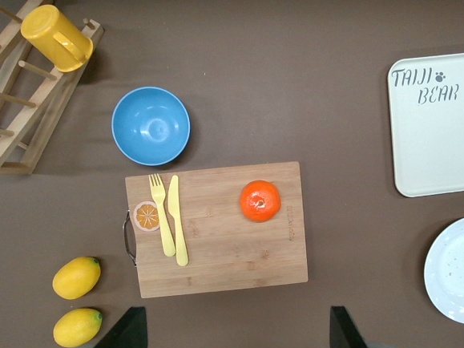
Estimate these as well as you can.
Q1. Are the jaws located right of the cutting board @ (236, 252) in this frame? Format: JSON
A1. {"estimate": true}

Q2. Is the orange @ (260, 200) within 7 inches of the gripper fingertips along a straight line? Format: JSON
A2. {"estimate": false}

